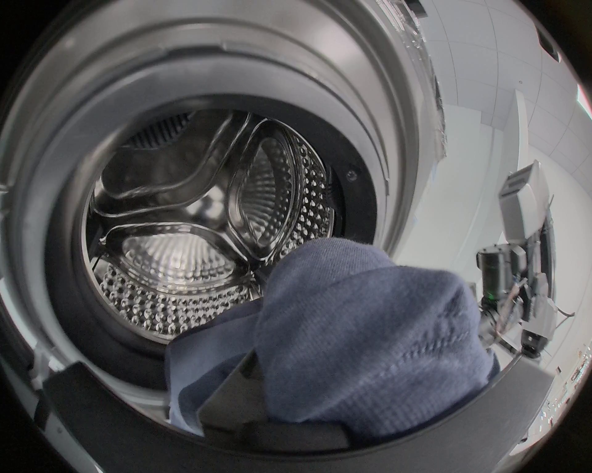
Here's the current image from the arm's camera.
The point at (361, 134) sits 89 mm from the camera.
The steel drum located at (197, 234) lies at roughly 333 mm from the camera.
The z-distance from the camera to the point at (183, 160) is 251 mm.
The Euclidean distance from the steel drum located at (197, 234) to the point at (305, 191) measures 300 mm.
Straight-line distance, the point at (249, 216) to the point at (252, 265): 159 mm.
The point at (356, 186) is at a depth of 142 mm.
